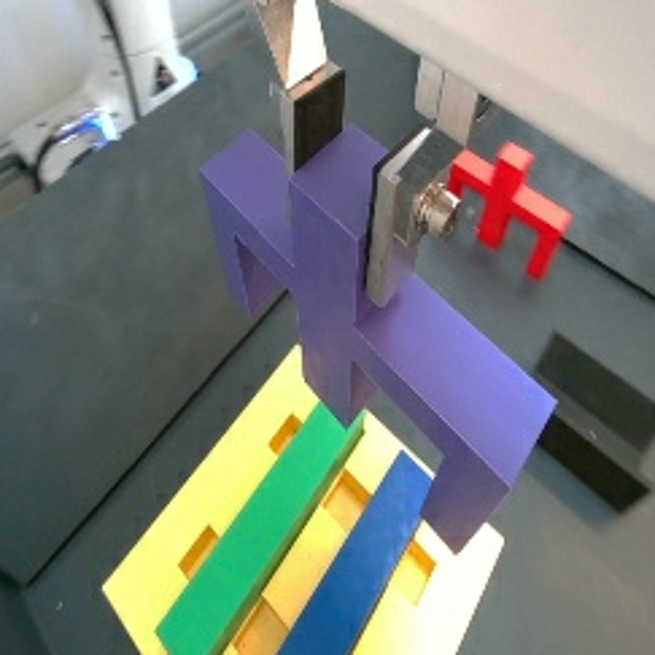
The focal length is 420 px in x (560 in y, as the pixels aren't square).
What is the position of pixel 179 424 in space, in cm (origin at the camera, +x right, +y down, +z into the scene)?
(-16.0, 7.8, 45.2)

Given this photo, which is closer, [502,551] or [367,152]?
[367,152]

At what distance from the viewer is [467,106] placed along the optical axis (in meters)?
0.097

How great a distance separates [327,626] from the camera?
294 mm

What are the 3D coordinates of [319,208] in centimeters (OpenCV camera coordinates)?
(-0.3, -2.8, 13.3)

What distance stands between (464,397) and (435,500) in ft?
0.158

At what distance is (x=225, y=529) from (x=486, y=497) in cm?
26.2

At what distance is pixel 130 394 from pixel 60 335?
76 millimetres

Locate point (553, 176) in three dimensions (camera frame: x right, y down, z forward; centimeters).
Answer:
(30.8, -15.4, 57.4)

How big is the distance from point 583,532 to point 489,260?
26.8 cm

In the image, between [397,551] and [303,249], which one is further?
[397,551]

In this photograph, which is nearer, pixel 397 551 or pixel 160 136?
pixel 397 551

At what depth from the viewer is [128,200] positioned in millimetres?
418

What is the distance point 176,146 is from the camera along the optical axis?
44.5 cm

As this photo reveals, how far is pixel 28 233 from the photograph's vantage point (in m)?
0.371

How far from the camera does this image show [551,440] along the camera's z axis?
0.426 meters

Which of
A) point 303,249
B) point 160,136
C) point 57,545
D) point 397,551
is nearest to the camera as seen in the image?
point 303,249

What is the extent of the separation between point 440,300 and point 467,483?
50 millimetres

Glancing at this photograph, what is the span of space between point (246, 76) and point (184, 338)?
0.240 metres

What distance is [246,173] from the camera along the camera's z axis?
18.9 cm

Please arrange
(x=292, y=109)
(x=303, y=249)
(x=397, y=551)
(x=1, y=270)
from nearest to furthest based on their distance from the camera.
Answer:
(x=292, y=109)
(x=303, y=249)
(x=397, y=551)
(x=1, y=270)

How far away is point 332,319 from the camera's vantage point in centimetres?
16.2

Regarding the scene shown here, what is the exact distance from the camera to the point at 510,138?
0.600 m
